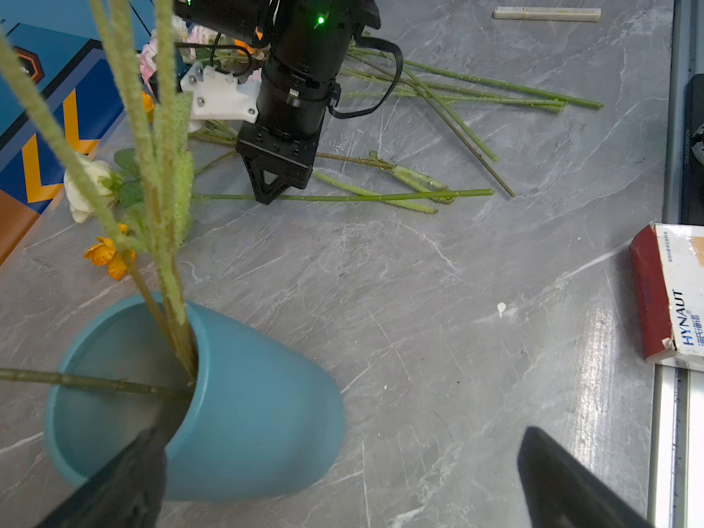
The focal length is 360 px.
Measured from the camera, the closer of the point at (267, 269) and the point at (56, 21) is the point at (267, 269).
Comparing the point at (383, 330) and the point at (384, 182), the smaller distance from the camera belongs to the point at (383, 330).
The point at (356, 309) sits 368 millimeters from the camera.
